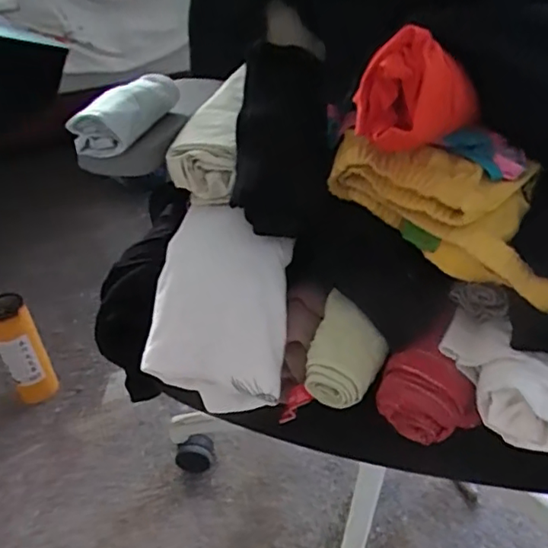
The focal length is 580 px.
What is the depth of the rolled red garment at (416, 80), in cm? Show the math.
Opposite edges: (410, 24), (410, 150)
Actual size: about 10.1 cm
Size in pixels = 150 - 24 = 126 px
Depth = focal length * actual size / size in pixels = 580 * 10.1 / 126 = 46.5 cm
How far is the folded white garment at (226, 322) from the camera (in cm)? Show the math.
Opposite edges: (217, 206), (217, 413)
Actual size: about 18.5 cm
Size in pixels = 413 - 206 = 207 px
Depth = focal length * actual size / size in pixels = 580 * 18.5 / 207 = 51.8 cm
